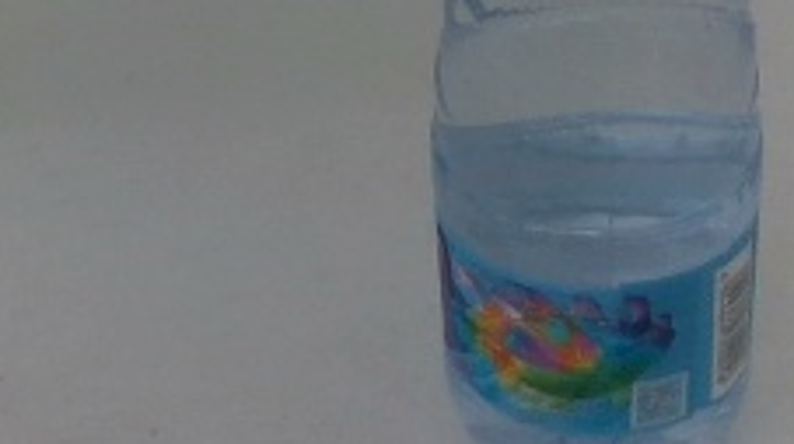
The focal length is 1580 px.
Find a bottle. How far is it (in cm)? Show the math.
Pixel: (599, 134)
Opposite edges: (435, 89), (757, 89)
Apparent span = 757 - 435 = 322 px
Actual span ≈ 5.9 cm
Distance = focal length * actual span / apparent span = 1580 * 5.9 / 322 = 29.0 cm
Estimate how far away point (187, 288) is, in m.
0.409
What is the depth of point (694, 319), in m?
0.302
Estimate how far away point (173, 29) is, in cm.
53.0
